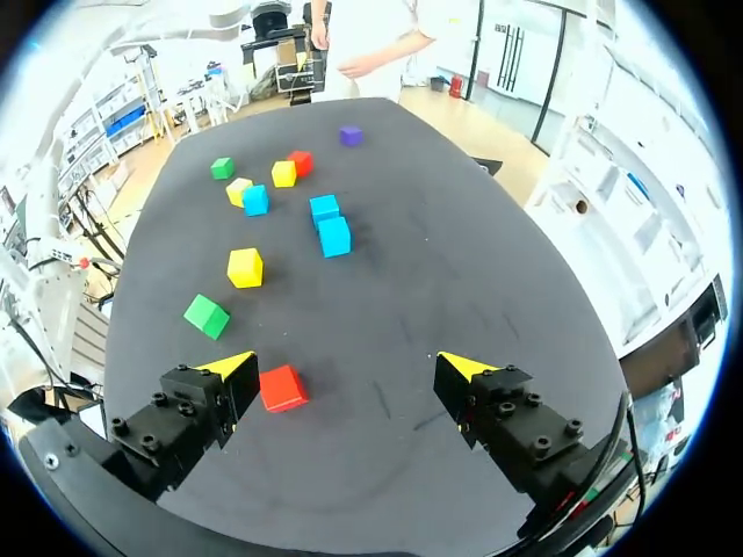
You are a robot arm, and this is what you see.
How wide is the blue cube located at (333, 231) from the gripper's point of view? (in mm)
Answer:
~31 millimetres
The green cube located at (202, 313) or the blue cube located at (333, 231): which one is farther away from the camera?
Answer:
The blue cube
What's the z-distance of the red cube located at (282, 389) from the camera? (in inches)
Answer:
~6.5 inches
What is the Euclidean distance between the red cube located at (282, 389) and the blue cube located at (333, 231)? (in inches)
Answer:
~6.5 inches
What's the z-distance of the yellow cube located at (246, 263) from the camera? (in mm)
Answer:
~233 millimetres
